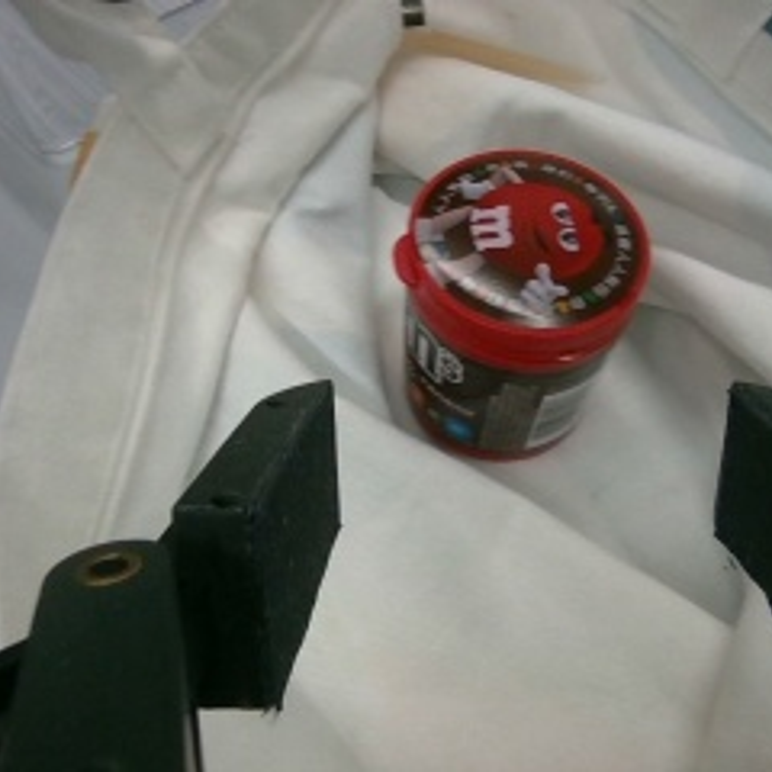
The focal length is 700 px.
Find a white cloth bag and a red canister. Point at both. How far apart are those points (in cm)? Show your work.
White cloth bag: pixel (548, 635), depth: about 16.4 cm
Red canister: pixel (522, 249), depth: about 17.5 cm
Offset in the image plane: about 9.3 cm
Depth offset = 17.5 - 16.4 = 1.1 cm
Straight-line distance = sqrt(offset in the image plane^2 + depth offset^2) = sqrt(9.3^2 + 1.1^2) = 9.4 cm
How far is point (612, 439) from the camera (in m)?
0.24
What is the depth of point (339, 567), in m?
0.17
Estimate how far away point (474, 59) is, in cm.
25.9
